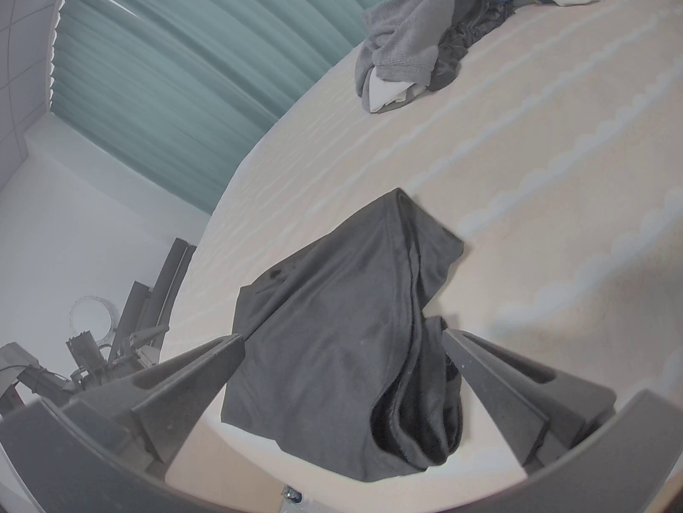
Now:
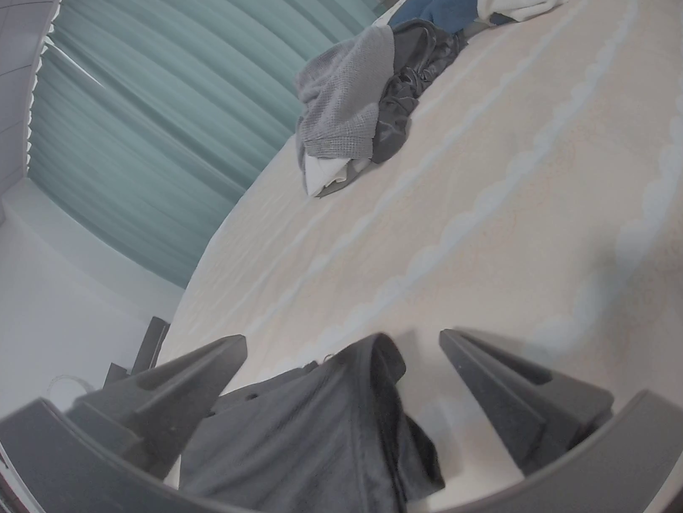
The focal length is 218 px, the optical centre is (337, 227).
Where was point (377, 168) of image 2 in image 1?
[431, 94]
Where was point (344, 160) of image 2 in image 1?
[408, 84]
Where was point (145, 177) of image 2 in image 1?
[178, 104]
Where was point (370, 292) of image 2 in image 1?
[426, 164]
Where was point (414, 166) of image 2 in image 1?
[461, 94]
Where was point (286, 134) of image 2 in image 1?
[326, 67]
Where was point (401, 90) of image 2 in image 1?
[455, 40]
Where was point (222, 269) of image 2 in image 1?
[267, 180]
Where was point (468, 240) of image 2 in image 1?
[492, 134]
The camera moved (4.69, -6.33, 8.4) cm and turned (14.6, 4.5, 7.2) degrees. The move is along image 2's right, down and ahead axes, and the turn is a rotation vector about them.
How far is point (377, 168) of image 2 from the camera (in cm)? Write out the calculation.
Same point in image 1: (431, 94)
Lens distortion: too large to triangulate
Estimated depth ~ 23.0 cm
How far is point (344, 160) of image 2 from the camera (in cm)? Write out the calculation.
Same point in image 1: (408, 84)
Lens distortion: too large to triangulate
Estimated depth ~ 22.2 cm
